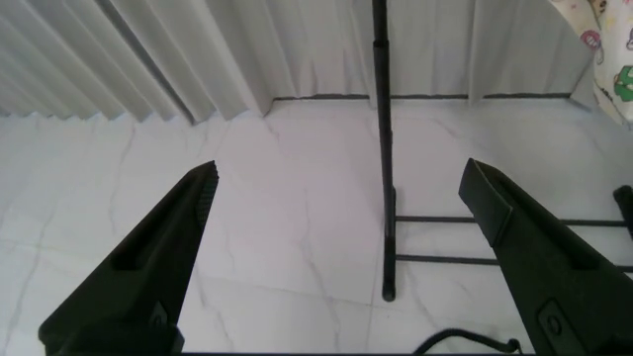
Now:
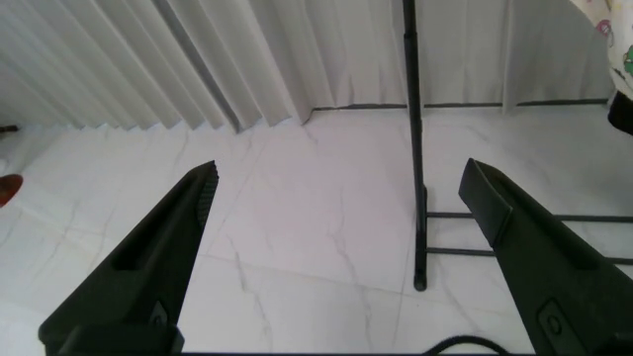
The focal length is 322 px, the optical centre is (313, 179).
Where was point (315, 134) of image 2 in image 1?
[276, 128]
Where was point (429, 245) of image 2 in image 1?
[398, 252]
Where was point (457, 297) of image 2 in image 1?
[426, 306]
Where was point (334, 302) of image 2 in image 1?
[302, 316]
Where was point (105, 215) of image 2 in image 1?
[41, 222]
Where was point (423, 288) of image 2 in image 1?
[392, 298]
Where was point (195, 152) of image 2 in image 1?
[145, 147]
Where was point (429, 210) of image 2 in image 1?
[398, 213]
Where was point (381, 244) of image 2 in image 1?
[349, 251]
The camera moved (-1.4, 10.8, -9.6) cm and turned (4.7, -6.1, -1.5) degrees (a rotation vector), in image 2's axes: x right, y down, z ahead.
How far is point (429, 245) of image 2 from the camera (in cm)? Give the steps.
In image 1: (398, 252)
Lens distortion: small
With the camera's turn undone = (398, 252) rotated by (-4.7, 6.1, 1.5) degrees = (436, 286)
Disparity in y = 286 - 245 = 41 px
Pixels from centre = 286 - 179 = 107 px
Depth = (focal length * move down - pixels from centre * move ahead) / disparity = (322 * 10.8 - 107 * (-9.6)) / 41 = (3477.6 - (-1027.2)) / 41 = 4504.8 / 41 = 109.9 cm
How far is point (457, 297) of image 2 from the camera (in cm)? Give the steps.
In image 1: (426, 306)
Lens distortion: small
With the camera's turn undone = (426, 306) rotated by (-4.7, 6.1, 1.5) degrees = (467, 348)
Disparity in y = 348 - 297 = 51 px
Pixels from centre = 348 - 179 = 169 px
Depth = (focal length * move down - pixels from centre * move ahead) / disparity = (322 * 10.8 - 169 * (-9.6)) / 51 = (3477.6 - (-1622.4)) / 51 = 5100 / 51 = 100.0 cm
